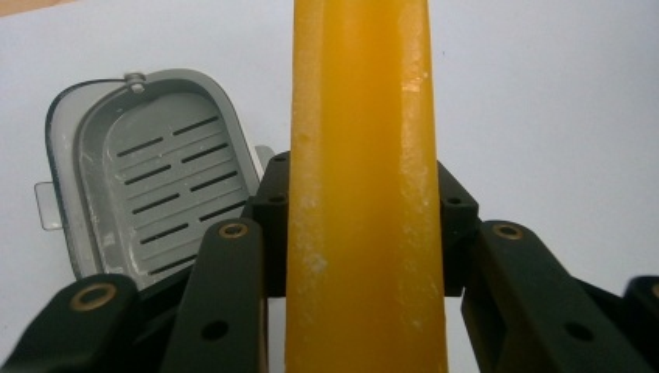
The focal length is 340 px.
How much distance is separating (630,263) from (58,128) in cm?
38.8

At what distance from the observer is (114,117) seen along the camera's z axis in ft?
0.579

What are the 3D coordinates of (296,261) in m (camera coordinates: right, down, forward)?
(-0.007, 0.016, 0.073)

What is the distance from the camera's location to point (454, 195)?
0.086 metres

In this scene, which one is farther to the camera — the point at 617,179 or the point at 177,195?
the point at 617,179

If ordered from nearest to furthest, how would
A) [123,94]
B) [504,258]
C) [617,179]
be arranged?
[504,258], [123,94], [617,179]

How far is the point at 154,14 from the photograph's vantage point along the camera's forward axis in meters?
0.233

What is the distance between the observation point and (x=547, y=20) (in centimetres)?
32.8

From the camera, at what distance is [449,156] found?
0.255 metres

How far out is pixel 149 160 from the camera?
0.174 meters

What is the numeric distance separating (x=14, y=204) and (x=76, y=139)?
60mm

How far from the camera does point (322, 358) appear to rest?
0.227ft

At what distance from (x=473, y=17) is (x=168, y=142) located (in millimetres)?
284

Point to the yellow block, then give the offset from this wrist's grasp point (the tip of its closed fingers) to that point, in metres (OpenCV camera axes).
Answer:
(361,187), offset (0.002, 0.005, -0.033)

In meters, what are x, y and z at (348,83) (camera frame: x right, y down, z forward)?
(0.004, -0.024, 0.077)

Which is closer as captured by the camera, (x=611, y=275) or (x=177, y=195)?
(x=177, y=195)

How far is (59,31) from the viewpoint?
0.216 metres

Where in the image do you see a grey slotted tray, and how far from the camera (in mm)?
(156, 187), 171 mm

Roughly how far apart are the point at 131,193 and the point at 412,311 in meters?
0.157
